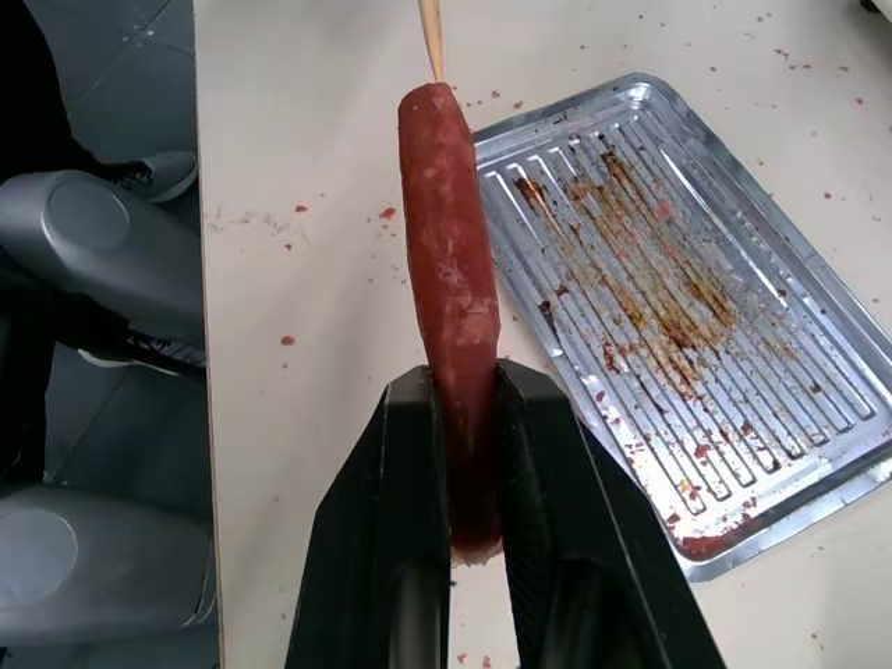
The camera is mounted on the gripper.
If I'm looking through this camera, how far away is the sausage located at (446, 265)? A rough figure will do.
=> 4 in.
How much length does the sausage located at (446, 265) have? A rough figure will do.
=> 3 in.
